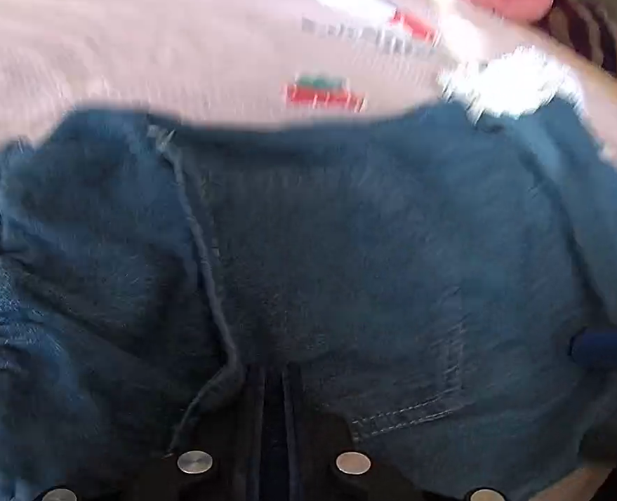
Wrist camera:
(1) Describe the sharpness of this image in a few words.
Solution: Somewhat blurry and soft
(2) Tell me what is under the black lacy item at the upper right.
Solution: The lacy item at the upper right is white, not black, and it rests on the blue denim.
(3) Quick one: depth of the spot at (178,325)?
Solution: 113 mm.
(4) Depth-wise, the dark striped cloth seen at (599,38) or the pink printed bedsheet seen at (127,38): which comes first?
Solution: The pink printed bedsheet.
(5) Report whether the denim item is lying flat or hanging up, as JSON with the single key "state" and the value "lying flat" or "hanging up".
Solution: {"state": "lying flat"}
